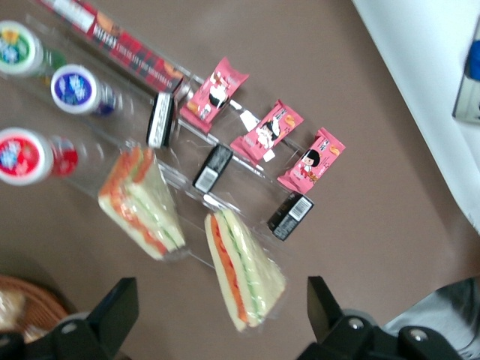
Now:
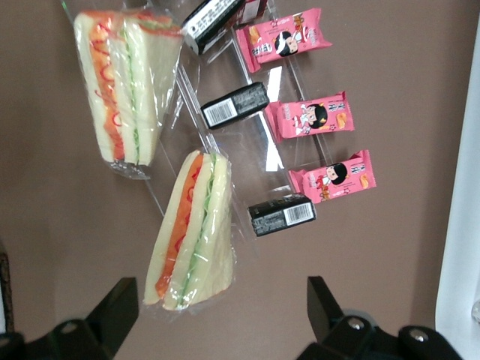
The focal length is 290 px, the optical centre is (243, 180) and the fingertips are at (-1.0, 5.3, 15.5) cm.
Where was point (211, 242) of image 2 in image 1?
[253, 270]
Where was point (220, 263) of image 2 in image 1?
[268, 277]
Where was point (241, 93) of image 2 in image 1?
[211, 158]
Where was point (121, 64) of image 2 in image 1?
[136, 207]
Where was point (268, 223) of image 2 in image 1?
[284, 227]
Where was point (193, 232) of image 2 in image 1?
[239, 270]
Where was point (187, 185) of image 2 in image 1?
[216, 242]
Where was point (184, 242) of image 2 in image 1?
[238, 279]
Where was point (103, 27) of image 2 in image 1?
[114, 194]
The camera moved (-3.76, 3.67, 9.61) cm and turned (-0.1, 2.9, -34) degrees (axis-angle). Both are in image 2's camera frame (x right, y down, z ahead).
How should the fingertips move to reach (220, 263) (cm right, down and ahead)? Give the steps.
Match in image 1: (268, 277)
Lens distortion: small
Corrected for the turn = (268, 277) rotated by (0.1, -2.9, 34) degrees = (196, 270)
Disparity in x = 196 - 220 = -24 px
Pixels from centre = 196 - 243 = -47 px
Depth = (focal length · move right - pixels from centre · move ahead) / disparity = (290 · (-3.76) - (-47) · 9.61) / (-24) = (-1090.4 - (-451.67)) / (-24) = -638.73 / (-24) = 26.6 cm
Right of the camera = (x - centre x) · depth / focal length = (220 - 243) · 26.6 / 290 = -2.1 cm
Down from the camera = (y - centre y) · depth / focal length = (263 - 180) · 26.6 / 290 = 7.6 cm
Offset = (right, down, depth) - fingertips = (-2.1, 7.6, 26.6) - (-1.0, 5.3, 15.5) = (-1.1, 2.3, 11.1) cm
If I closed now, would that point be between the fingertips? no
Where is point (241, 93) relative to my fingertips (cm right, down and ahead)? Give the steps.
Match in image 1: (211, 158)
Lens distortion: small
Corrected for the turn = (211, 158) rotated by (0.1, -2.9, 34) degrees = (215, 139)
Disparity in y = 139 - 93 = 46 px
Pixels from centre = 139 - 180 = -41 px
Depth = (focal length · move down - pixels from centre · move ahead) / disparity = (290 · 3.67 - (-41) · 9.61) / 46 = (1064.3 - (-394.01)) / 46 = 1458.31 / 46 = 31.7 cm
Right of the camera = (x - centre x) · depth / focal length = (241 - 243) · 31.7 / 290 = -0.2 cm
Down from the camera = (y - centre y) · depth / focal length = (93 - 180) · 31.7 / 290 = -9.5 cm
Offset = (right, down, depth) - fingertips = (-0.2, -9.5, 31.7) - (-1.0, 5.3, 15.5) = (0.8, -14.8, 16.2) cm
If I closed now, would that point be between the fingertips? no
